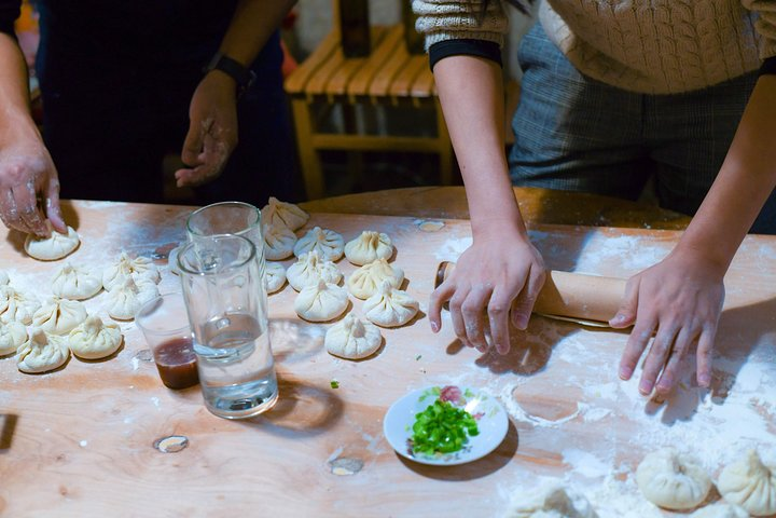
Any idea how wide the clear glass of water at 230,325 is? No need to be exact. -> 6 cm.
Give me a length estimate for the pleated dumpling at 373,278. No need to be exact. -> 5 cm.
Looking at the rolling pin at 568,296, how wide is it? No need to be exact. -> 4 cm.
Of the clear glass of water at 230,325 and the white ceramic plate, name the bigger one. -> The clear glass of water.
